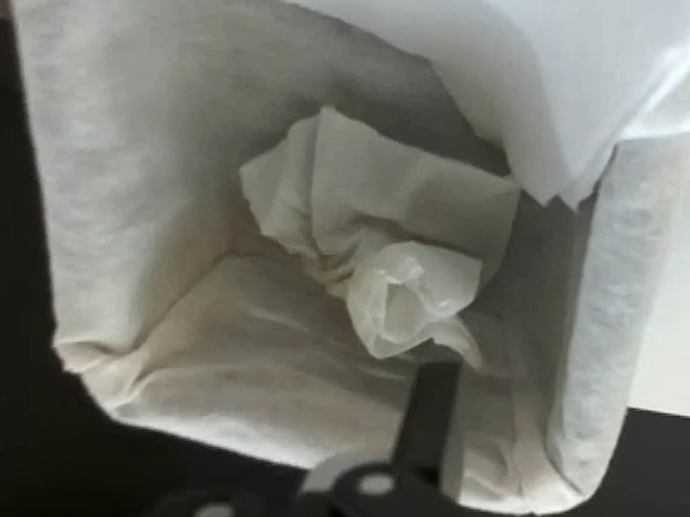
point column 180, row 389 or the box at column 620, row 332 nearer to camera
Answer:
The box at column 620, row 332 is the nearer one.
